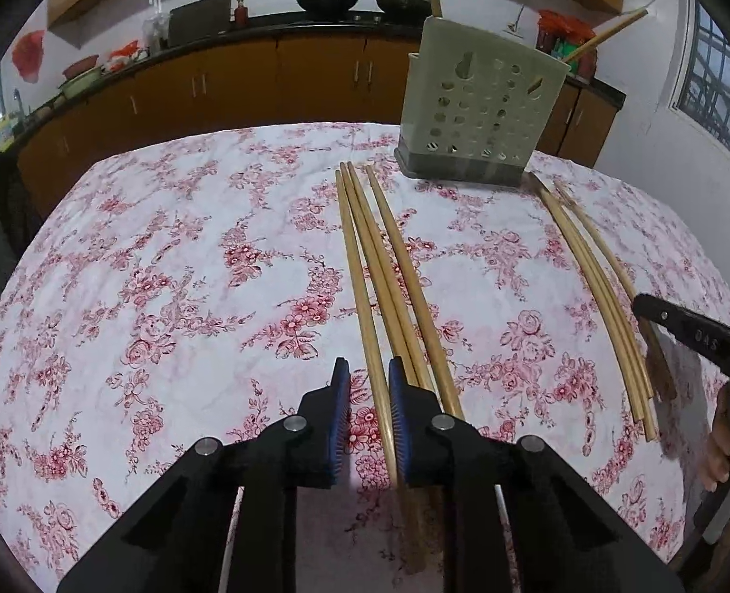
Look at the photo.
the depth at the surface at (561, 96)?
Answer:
roughly 103.6 centimeters
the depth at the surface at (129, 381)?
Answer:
roughly 11.3 centimeters
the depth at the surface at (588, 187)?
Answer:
roughly 31.0 centimeters
